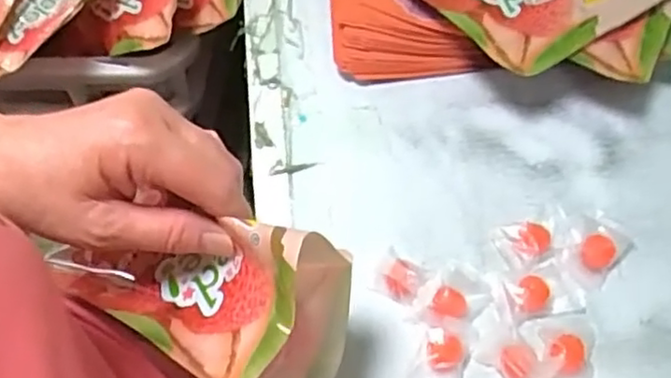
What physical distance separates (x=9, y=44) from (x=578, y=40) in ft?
1.45

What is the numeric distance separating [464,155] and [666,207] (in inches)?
5.33

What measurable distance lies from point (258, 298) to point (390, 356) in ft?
0.44

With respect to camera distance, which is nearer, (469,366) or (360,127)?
(469,366)

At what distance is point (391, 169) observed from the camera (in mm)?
475

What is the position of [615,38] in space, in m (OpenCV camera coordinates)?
(0.198, -0.106, 0.473)

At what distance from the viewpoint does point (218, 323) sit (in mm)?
307

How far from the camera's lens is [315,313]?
34.3 cm

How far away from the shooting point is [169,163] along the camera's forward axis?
0.945 ft

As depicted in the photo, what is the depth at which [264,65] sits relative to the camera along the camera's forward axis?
540 millimetres

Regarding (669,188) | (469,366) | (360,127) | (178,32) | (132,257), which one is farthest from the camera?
(178,32)

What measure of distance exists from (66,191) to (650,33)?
398 millimetres

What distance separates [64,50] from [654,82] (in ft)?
1.59

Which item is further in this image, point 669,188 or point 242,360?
point 669,188

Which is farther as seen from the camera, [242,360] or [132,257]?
[132,257]

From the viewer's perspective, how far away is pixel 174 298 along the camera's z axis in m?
0.33

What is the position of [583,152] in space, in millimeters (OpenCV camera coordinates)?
(175, -26, 472)

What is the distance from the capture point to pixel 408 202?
46.2 centimetres

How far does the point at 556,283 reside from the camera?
0.42 meters

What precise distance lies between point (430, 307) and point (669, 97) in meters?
0.25

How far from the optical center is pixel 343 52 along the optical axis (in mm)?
516

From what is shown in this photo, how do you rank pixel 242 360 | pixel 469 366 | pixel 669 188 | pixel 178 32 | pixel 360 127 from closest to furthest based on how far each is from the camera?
pixel 242 360 < pixel 469 366 < pixel 669 188 < pixel 360 127 < pixel 178 32

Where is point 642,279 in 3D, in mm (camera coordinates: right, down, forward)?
(193, 57, 421)
